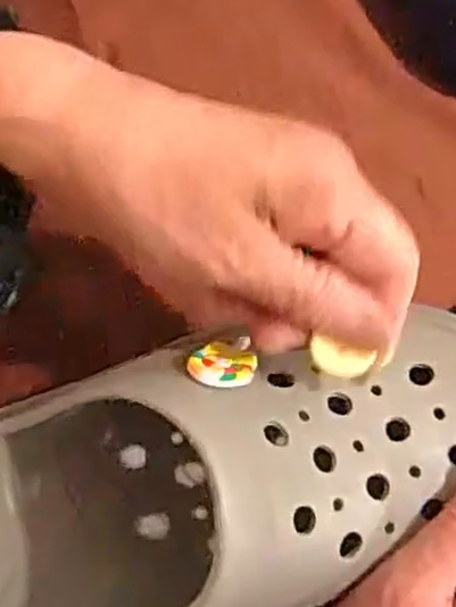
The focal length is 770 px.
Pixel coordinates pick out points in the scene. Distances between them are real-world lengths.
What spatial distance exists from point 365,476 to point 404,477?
0.61 inches

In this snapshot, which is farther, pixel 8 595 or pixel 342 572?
pixel 8 595

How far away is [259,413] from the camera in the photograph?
0.257m

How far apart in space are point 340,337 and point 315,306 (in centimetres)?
1.7

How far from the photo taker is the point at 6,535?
29.4 cm

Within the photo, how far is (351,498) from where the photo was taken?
0.858 ft

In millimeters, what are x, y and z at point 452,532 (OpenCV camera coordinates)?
(71, 74, 258)

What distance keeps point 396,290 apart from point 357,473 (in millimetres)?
65

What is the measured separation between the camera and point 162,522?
30.2cm

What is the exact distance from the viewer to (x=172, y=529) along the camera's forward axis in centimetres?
30.2

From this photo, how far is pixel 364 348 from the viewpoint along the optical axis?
0.252m

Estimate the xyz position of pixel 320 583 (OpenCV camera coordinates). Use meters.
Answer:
(0.029, 0.091, 0.257)

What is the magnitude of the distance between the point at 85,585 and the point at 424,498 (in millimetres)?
129

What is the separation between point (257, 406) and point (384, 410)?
52 millimetres

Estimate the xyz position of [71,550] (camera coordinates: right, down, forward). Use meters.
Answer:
(-0.061, 0.096, 0.295)

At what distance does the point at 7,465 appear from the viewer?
0.983 feet

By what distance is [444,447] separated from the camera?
284 mm

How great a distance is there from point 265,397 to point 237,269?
0.053 metres

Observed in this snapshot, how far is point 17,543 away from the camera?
0.963ft
